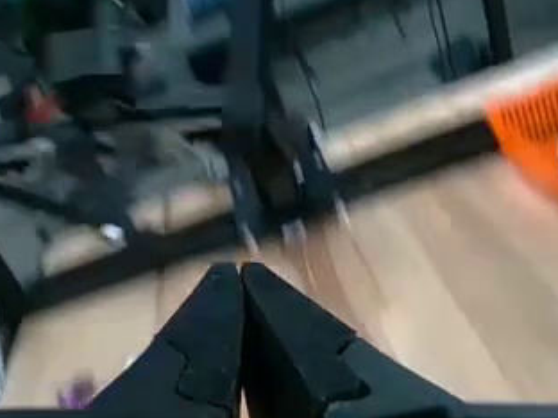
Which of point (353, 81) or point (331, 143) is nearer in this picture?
point (331, 143)

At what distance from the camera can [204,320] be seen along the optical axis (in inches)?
3.09

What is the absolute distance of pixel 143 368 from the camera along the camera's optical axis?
0.064 m

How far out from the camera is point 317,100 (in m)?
3.094

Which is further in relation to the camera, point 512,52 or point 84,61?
point 512,52

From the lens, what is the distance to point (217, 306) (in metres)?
0.083

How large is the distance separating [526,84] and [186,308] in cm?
76.3

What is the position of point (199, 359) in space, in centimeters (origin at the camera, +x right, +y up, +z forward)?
(-0.9, -1.7, 6.7)

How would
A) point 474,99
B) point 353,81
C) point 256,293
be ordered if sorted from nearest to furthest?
1. point 256,293
2. point 474,99
3. point 353,81

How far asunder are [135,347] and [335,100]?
2.573 meters

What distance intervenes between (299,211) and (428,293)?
194 mm

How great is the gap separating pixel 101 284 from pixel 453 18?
3.151 meters

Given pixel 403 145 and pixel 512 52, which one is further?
pixel 512 52

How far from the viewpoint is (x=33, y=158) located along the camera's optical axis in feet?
1.364

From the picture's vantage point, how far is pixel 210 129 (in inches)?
17.81

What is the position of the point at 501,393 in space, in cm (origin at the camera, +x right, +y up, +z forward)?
(15.3, -12.9, 43.5)

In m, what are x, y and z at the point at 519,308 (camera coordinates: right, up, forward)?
(0.187, -0.078, 0.492)

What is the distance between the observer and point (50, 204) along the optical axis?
63.3 centimetres

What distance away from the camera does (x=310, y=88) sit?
10.739ft

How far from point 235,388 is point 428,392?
20 millimetres

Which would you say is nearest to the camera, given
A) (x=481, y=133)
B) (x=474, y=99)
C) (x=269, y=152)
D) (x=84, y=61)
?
(x=84, y=61)

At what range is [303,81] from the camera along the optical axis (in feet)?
11.179

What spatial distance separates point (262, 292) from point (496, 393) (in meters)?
0.396
